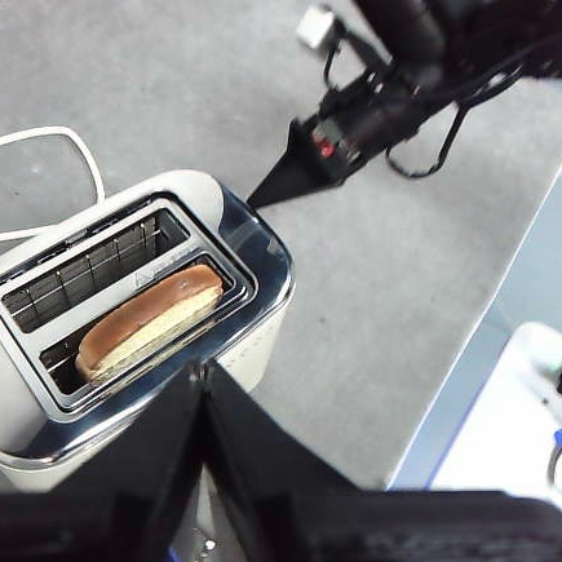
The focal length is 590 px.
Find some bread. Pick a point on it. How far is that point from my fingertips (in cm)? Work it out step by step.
Where the fingertips would meet: at (207, 400), depth ≈ 12.3 cm
Bread: at (159, 313), depth ≈ 36.1 cm
Forward = object depth - fingertip depth = 36.1 - 12.3 = 23.8 cm
Right of the fingertips ≈ -2.7 cm
Down from the fingertips ≈ 0.4 cm
Straight-line distance = sqrt(forward^2 + right^2 + down^2) = sqrt(23.8^2 + (-2.7)^2 + 0.4^2) = 24.0 cm
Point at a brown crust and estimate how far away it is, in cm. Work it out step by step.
Pixel: (197, 278)
Opposite edges: (79, 353), (214, 271)
Apparent size = sqrt((214 - 79)^2 + (353 - 271)^2) = 158 px
Physical size ≈ 10.1 cm
Distance = focal length * physical size / apparent size = 590 * 10.1 / 158 = 37.7 cm
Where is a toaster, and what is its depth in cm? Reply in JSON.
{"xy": [7, 328], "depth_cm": 39.1}
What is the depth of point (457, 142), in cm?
75.8
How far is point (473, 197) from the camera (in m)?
0.71
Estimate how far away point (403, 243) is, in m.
0.67
